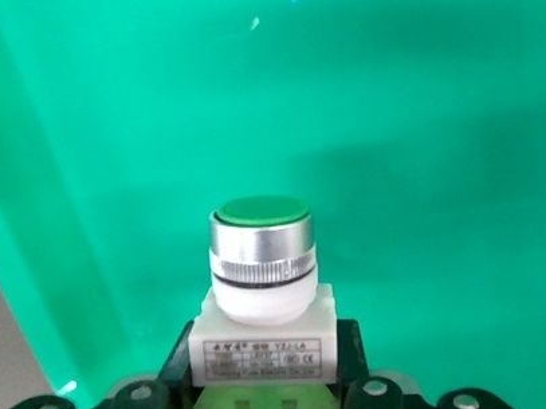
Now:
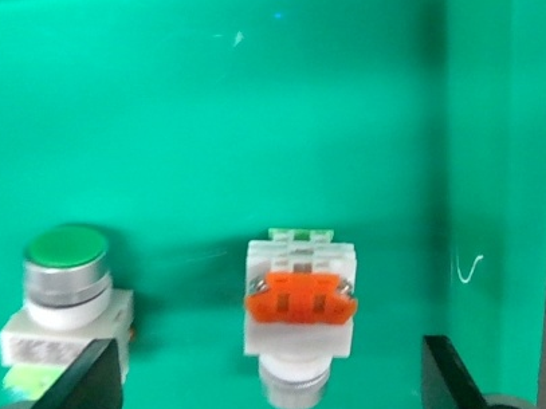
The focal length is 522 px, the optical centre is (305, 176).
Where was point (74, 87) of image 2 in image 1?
out of view
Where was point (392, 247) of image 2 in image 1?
[544, 140]
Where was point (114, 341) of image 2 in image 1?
on the gripper
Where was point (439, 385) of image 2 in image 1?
on the gripper
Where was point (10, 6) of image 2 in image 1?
out of view
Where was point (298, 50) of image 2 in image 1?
out of view
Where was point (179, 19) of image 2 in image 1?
out of view
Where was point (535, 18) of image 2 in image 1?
out of view
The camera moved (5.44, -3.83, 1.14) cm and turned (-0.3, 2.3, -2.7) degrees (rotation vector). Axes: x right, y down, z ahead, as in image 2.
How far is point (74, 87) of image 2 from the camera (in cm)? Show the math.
Same point in image 1: out of view, so can't triangulate
Depth by eye ≈ 17.2 cm
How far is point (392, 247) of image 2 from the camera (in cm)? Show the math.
Same point in image 1: (544, 140)
Lens distortion: small
Corrected for the turn = (544, 140) rotated by (0.3, -2.3, 2.7) degrees = (521, 149)
Shift in x = 521 - 392 = 129 px
Pixels from centre = 521 - 305 = 216 px
Depth = (focal length · move right - pixels from centre · move ahead) / shift = (522 · 5.44 - 216 · 1.14) / 129 = (2839.68 - 246.24) / 129 = 2593.44 / 129 = 20.1 cm
